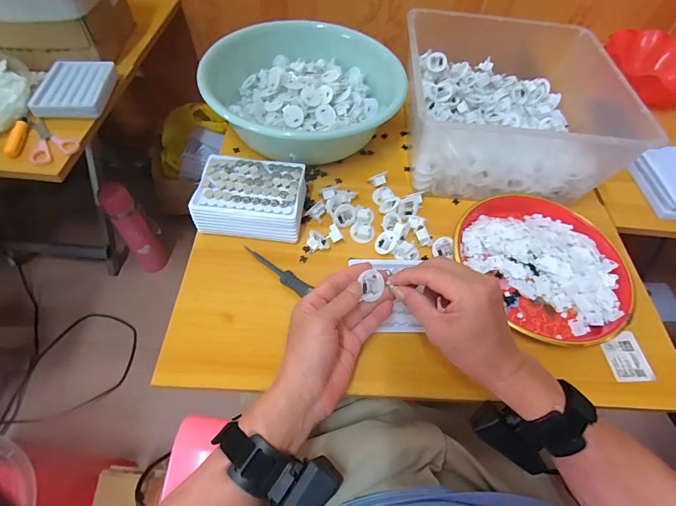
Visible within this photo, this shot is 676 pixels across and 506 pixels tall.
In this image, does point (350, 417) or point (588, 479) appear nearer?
point (588, 479)

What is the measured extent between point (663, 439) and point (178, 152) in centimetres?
138.5

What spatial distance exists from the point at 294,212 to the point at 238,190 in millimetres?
75

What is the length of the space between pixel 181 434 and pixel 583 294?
476 millimetres

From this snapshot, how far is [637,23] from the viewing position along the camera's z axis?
0.741m

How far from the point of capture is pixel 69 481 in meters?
0.585

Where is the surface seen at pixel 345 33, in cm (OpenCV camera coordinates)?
(1.1, -33.1, 54.2)

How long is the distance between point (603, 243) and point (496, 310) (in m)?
0.273

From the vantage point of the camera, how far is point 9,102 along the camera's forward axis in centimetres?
51.9

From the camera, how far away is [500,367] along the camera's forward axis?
31.4 cm

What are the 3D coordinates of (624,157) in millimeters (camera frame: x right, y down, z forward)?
(358, -119, 451)

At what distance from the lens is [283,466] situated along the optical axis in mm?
297

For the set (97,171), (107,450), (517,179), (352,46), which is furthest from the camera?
(97,171)

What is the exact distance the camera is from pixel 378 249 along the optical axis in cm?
47.0

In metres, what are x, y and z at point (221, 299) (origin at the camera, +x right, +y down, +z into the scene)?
(-0.135, 0.054, 0.418)

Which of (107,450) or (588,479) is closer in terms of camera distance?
(588,479)

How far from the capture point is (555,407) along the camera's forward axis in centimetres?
30.1

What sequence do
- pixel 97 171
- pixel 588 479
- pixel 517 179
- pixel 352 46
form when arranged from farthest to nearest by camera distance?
pixel 97 171, pixel 352 46, pixel 517 179, pixel 588 479

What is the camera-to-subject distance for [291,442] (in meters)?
0.304

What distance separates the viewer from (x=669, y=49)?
0.699 m

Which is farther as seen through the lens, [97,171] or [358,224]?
[97,171]

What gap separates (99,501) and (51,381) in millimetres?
325

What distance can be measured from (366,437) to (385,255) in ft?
0.707
